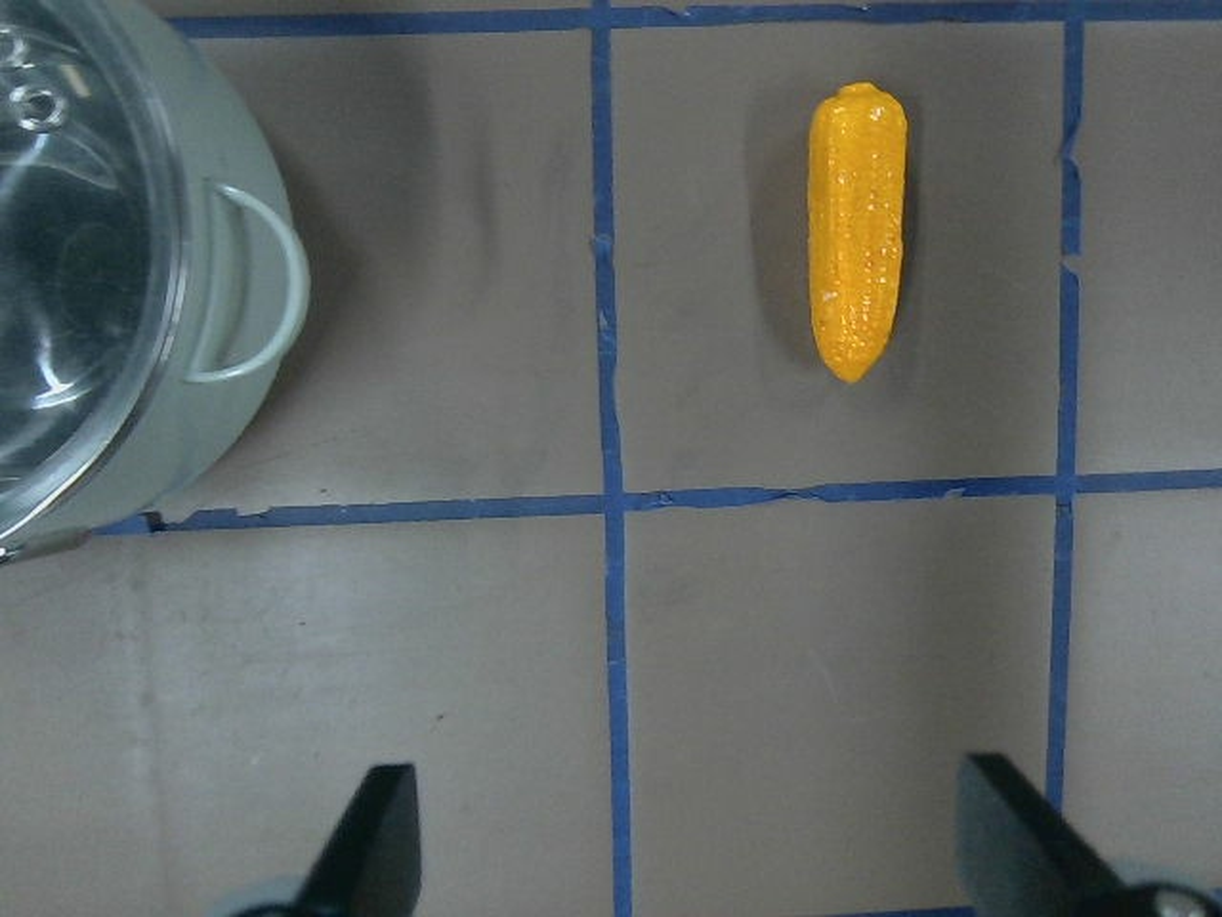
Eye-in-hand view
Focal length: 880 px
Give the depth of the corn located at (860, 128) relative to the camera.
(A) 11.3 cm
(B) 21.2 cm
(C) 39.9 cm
C
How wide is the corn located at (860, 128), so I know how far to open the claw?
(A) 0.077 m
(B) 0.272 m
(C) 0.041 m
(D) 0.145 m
C
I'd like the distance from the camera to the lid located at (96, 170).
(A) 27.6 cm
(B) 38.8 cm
B
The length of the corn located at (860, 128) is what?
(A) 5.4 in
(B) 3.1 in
A
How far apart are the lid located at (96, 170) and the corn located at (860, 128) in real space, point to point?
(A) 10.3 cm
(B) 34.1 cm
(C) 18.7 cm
B
